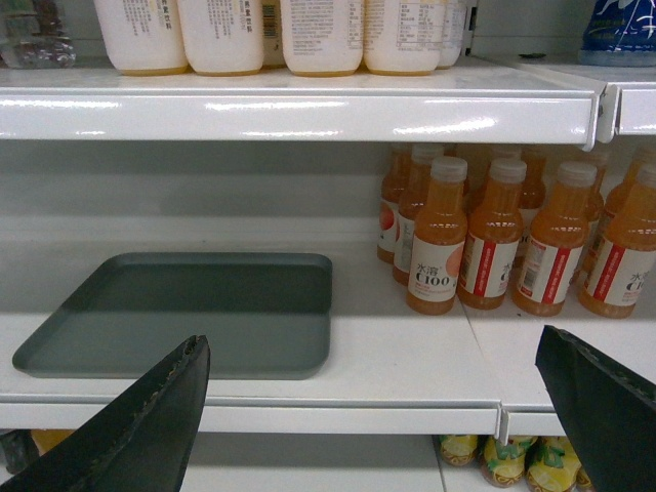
Determine the distance from the spot at (21, 436) to the spot at (18, 69). (Unit: inches) Answer in JSON. Answer: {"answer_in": 19.6}
Checking: how far is the spot at (218, 339) from my camera right now (inches)? Answer in JSON. Answer: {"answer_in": 18.8}
Between the spot at (370, 475) and the spot at (218, 339), how far is it (inches)? Answer in JSON. Answer: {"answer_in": 13.7}
how far apart the spot at (214, 120) and the spot at (128, 278)
(Unit: inches) Answer in JSON. Answer: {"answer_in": 16.4}
Estimate how far from the lens the spot at (18, 69) is. (Unit: inches) Answer in JSON. Answer: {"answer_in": 15.3}
If I'm looking through this camera, how far away is the spot at (21, 436) (inches)? Answer in JSON. Answer: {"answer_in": 22.9}
Compute the depth of the spot at (128, 278) in camera coordinates. (Unit: inches) Answer in JSON. Answer: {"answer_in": 23.4}
